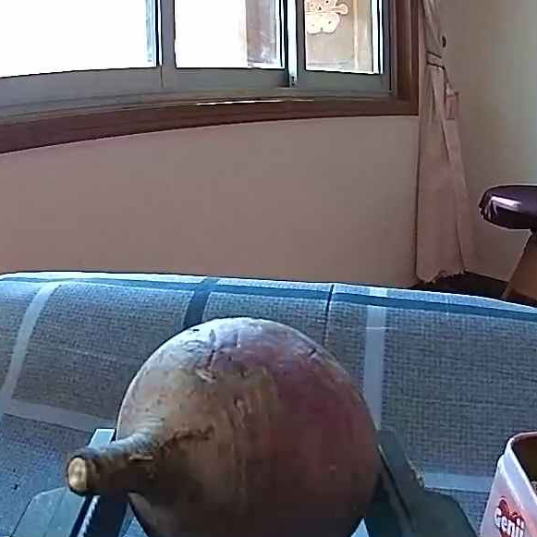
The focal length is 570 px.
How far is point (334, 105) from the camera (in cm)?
177.6
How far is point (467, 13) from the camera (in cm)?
214.3
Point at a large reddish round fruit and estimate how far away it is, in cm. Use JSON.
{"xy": [240, 450], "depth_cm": 8.5}
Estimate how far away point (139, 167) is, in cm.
130.6
